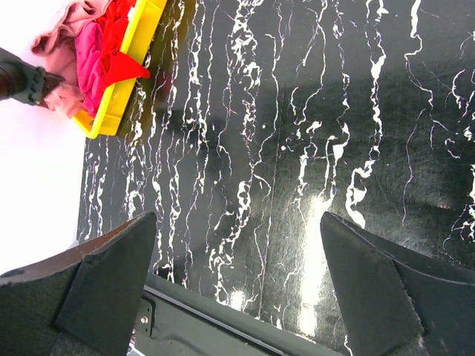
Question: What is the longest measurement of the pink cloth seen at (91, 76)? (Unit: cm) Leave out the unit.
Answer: 19.0

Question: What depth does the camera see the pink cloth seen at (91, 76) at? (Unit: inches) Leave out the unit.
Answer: 23.4

